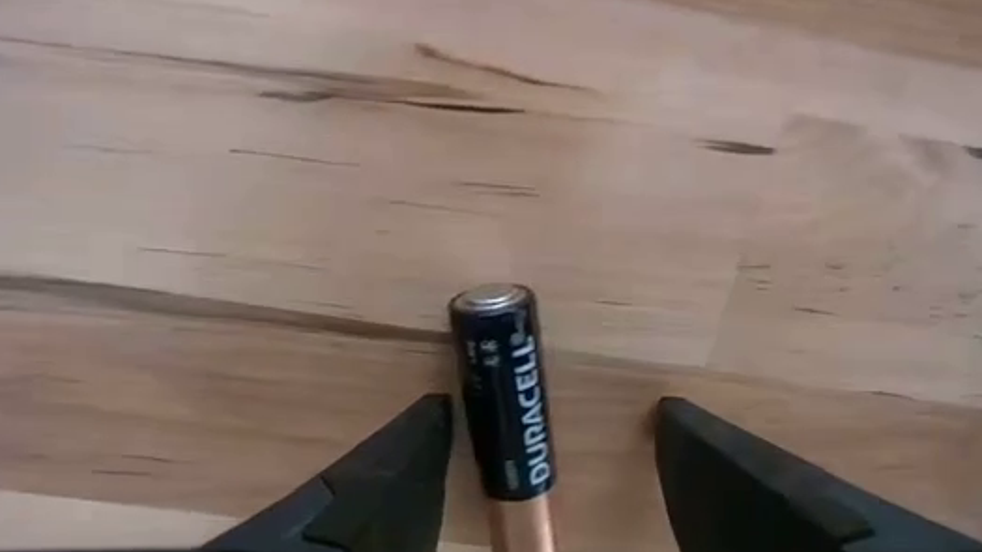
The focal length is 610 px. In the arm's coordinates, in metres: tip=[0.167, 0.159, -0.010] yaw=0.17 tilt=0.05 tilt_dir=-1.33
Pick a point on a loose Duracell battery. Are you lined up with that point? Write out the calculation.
Loose Duracell battery: pixel (509, 427)
Going straight down, the gripper lands at: (560, 424)
Gap right in the image ≈ -0.009 m
Gap up in the image ≈ 0.006 m
Image right, in the arm's axes = (cos(yaw), sin(yaw)) = (cos(0.17), sin(0.17)) = (0.986, 0.169)
Image up, in the arm's axes = (-sin(yaw), cos(yaw)) = (-0.169, 0.986)
Move = gap right × image right + gap up × image up = -0.009 × (0.986, 0.169) + 0.006 × (-0.169, 0.986) = (-0.010, 0.004) m
New position = tip + move = (0.167, 0.159) + (-0.010, 0.004) = (0.157, 0.163) m
Distance to move = √((-0.010)² + 0.004²) = 0.011 m
Lined up (within 0.02 m)? 0.011 < 0.02, so yes
